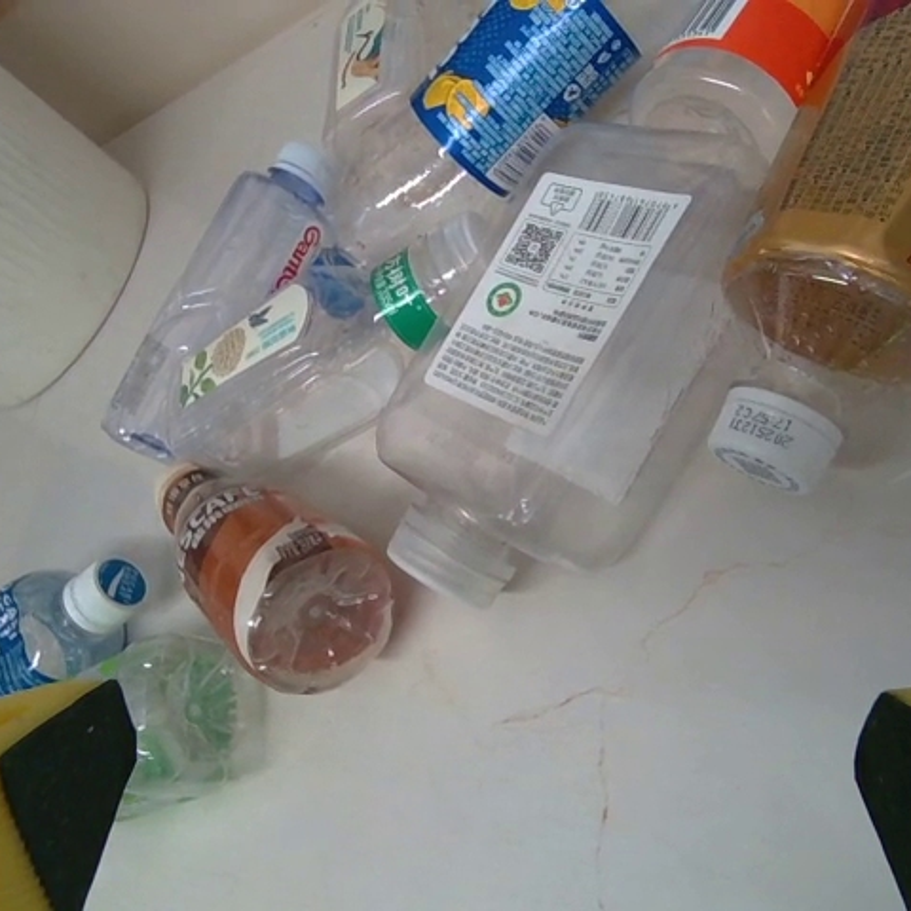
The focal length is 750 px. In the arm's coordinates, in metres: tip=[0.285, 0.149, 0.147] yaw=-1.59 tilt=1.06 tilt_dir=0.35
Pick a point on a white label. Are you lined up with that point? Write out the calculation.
White label: at (538, 361)
Going straight down, the gripper lands at: (771, 785)
Offset right in the image ≈ -0.037 m
Offset up in the image ≈ 0.117 m
Image right, in the arm's axes = (cos(yaw), sin(yaw)) = (cos(-1.59), sin(-1.59)) = (-0.019, -1.000)
Image up, in the arm's axes = (-sin(yaw), cos(yaw)) = (1.000, -0.019)
Move = offset right * image right + offset up * image up = -0.037 * (-0.019, -1.000) + 0.117 * (1.000, -0.019) = (0.118, 0.035) m
Goal = tip + move = (0.285, 0.149) + (0.118, 0.035) = (0.403, 0.184) m
Length of the move = sqrt(0.118^2 + 0.035^2) = 0.123 m
Lined up (within 0.02 m)? 0.123 >= 0.02, so no
